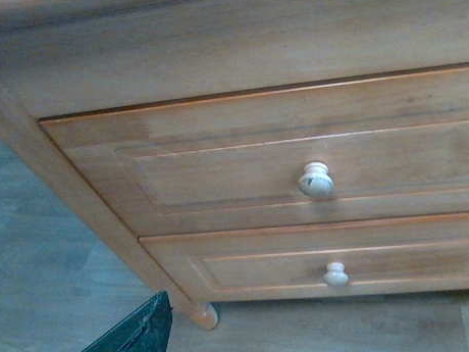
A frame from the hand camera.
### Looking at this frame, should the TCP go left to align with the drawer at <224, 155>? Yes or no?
yes

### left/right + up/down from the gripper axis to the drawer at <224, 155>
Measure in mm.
60 mm left and 43 mm down

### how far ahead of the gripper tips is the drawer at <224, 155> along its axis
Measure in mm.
198 mm

